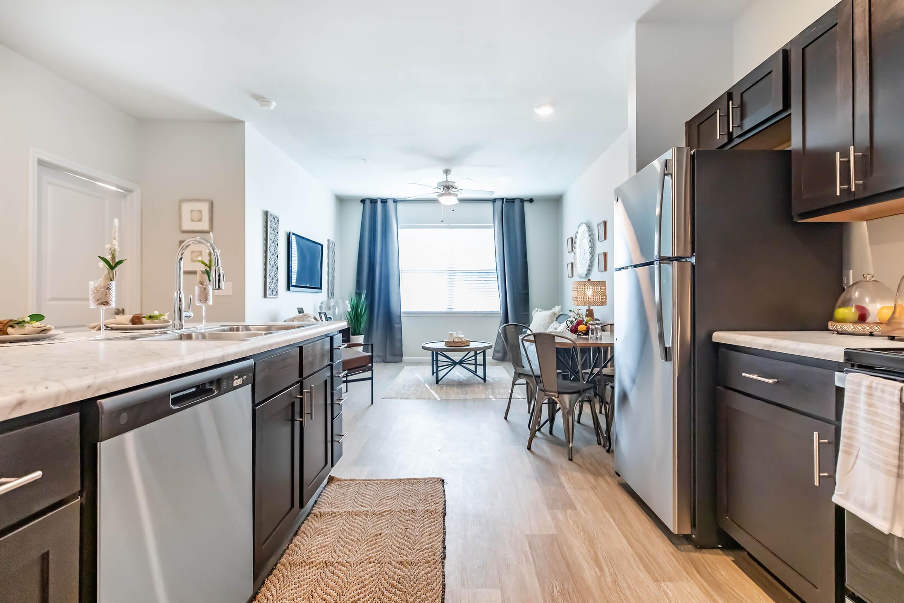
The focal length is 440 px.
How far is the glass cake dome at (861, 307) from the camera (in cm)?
162.4
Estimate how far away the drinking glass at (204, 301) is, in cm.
214.3
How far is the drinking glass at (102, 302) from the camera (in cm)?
164.6
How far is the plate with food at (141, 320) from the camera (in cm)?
199.4
